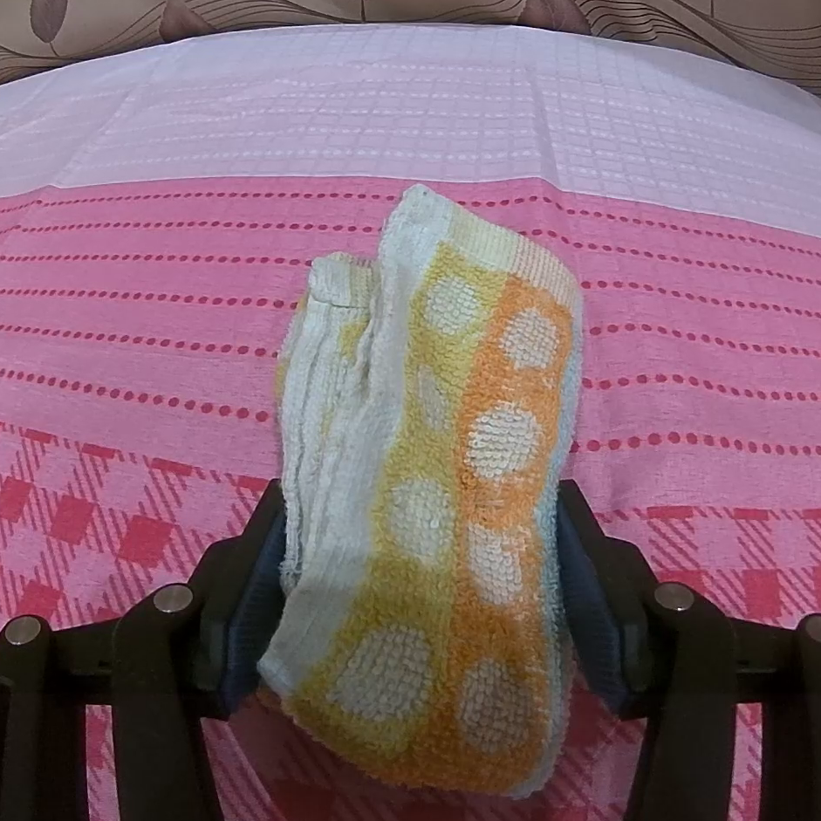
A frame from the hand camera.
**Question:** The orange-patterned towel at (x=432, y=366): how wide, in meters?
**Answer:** around 0.051m

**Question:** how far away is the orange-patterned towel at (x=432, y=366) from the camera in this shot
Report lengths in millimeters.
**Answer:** around 103mm

